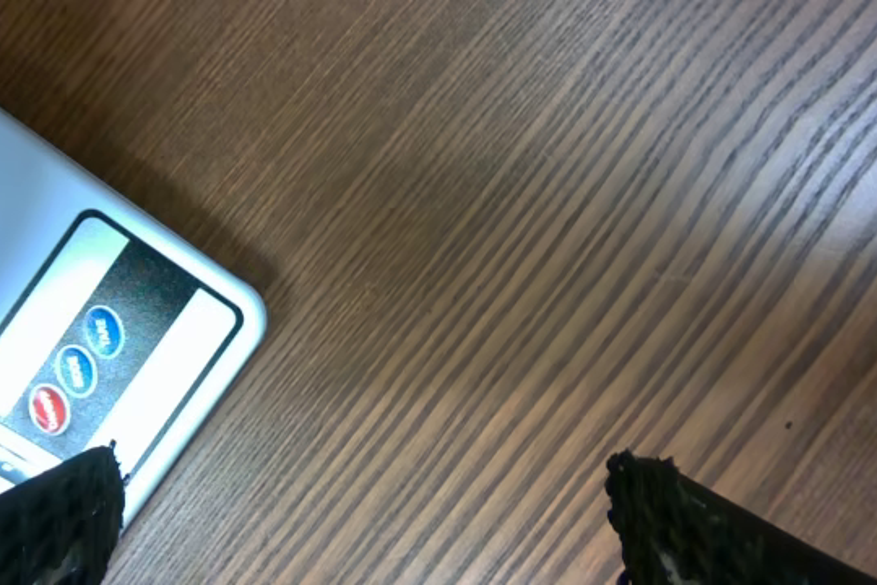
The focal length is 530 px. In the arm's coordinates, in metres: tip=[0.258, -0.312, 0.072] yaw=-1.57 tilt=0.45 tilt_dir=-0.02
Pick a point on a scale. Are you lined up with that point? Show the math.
Scale: pixel (59, 332)
Going straight down, the gripper lands at: (374, 393)
Offset right in the image ≈ -0.091 m
Offset up in the image ≈ 0.022 m
Image right, in the arm's axes = (cos(yaw), sin(yaw)) = (cos(-1.57), sin(-1.57)) = (0.001, -1.000)
Image up, in the arm's axes = (-sin(yaw), cos(yaw)) = (1.000, 0.001)
Move = offset right × image right + offset up × image up = -0.091 × (0.001, -1.000) + 0.022 × (1.000, 0.001) = (0.022, 0.091) m
New position = tip + move = (0.258, -0.312) + (0.022, 0.091) = (0.280, -0.221) m
Distance to move = √(0.022² + 0.091²) = 0.094 m
Lined up (within 0.02 m)? 0.094 ≥ 0.02, so no
